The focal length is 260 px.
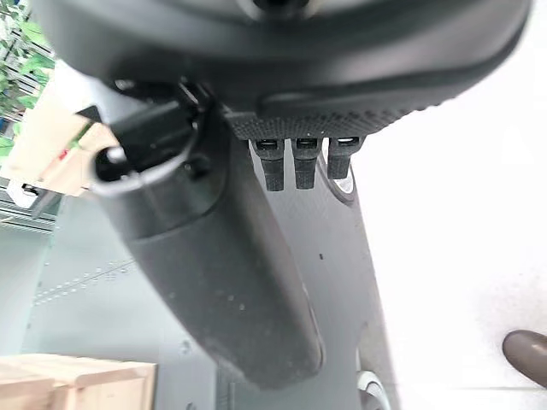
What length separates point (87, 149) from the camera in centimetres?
38.7

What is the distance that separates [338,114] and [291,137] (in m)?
0.024

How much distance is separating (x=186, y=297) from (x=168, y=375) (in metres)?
0.228

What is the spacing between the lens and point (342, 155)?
126 millimetres

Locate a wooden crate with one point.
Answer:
(78,385)

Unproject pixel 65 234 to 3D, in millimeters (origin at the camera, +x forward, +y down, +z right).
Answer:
(611, 49, -485)

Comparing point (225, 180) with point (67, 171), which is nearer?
point (225, 180)

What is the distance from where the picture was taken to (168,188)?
0.054 meters

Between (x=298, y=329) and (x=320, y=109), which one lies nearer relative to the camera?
(x=320, y=109)

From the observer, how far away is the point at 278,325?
8.4 centimetres

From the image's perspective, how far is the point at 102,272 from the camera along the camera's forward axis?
1.369ft

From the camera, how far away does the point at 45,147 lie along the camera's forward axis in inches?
14.85

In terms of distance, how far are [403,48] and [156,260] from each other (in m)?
0.066

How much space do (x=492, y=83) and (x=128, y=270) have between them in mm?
723

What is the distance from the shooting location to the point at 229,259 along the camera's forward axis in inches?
2.62

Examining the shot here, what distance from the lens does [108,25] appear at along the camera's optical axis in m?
0.041

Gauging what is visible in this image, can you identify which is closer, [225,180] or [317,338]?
[225,180]

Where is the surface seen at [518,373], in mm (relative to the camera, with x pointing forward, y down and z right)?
(382, 243, 375)
